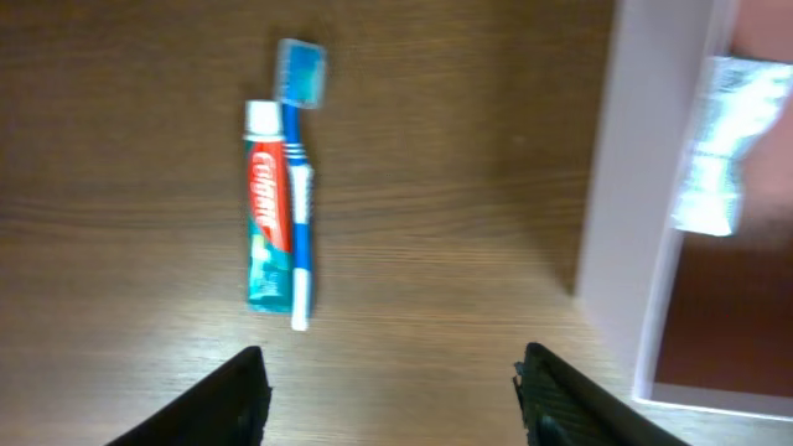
Q: in the gripper's frame, how should the end effector translate to align with the blue toothbrush (cm)?
5 centimeters to the left; 6 centimeters up.
Estimate the straight-line distance from the gripper tips to the Colgate toothpaste tube. (Unit: cm)
18 centimeters.
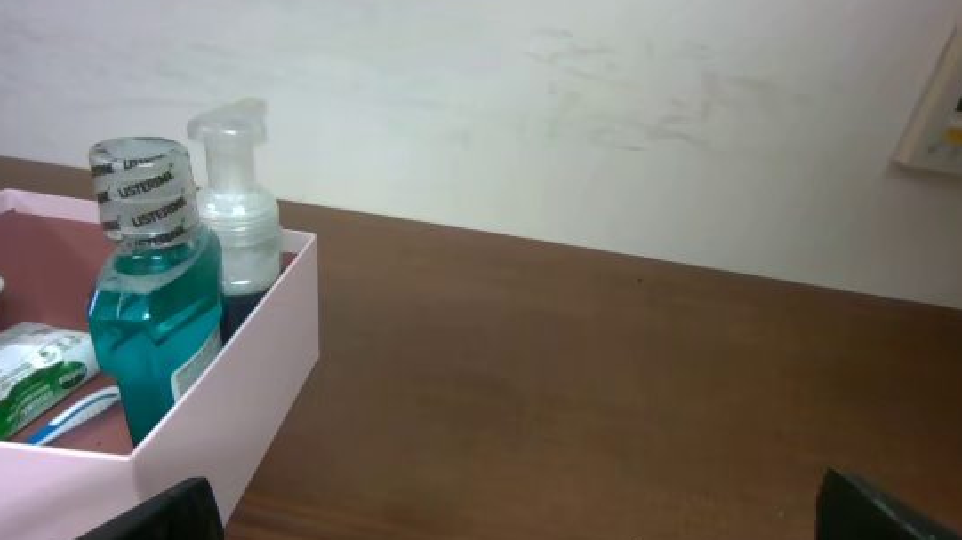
Estimate the straight-line distance from the gripper tips to the green packet. (Unit: cm)
33 centimeters.
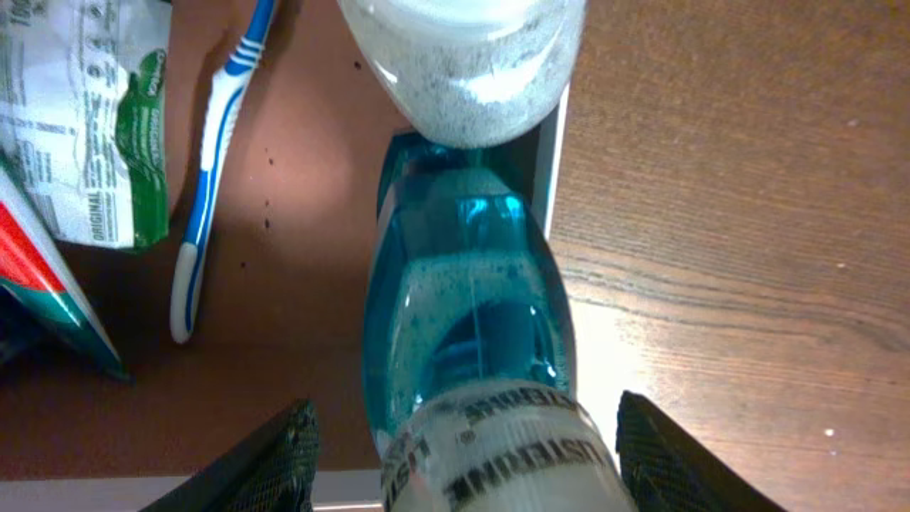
Estimate the straight-line distance from the gripper tips to the green packet. (Unit: cm)
16 centimeters.
